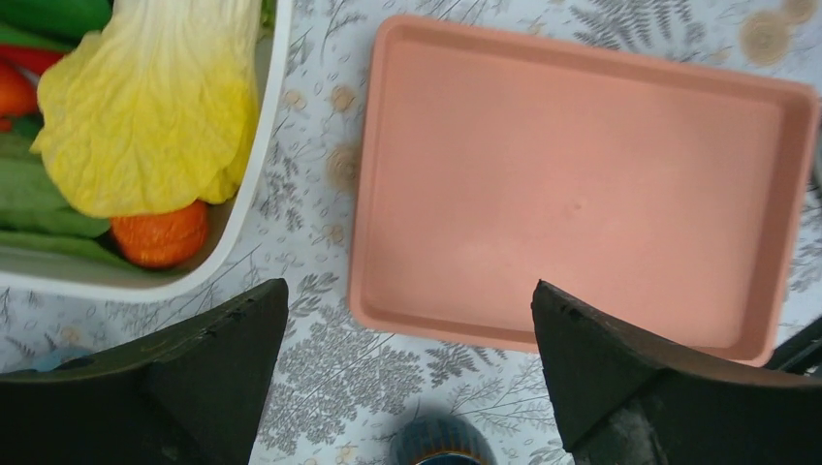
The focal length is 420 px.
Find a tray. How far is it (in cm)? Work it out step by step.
Location: (594, 170)
Opposite edges: (361, 167), (794, 239)
Size in pixels = √((794 − 361)² + (239 − 167)²) = 439 px
Physical size ≈ 33.9 cm
Depth = focal length × physical size / size in pixels = 420 × 33.9 / 439 = 32.4 cm
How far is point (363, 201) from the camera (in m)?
0.296
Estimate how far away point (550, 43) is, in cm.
30.1
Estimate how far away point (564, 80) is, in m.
0.325
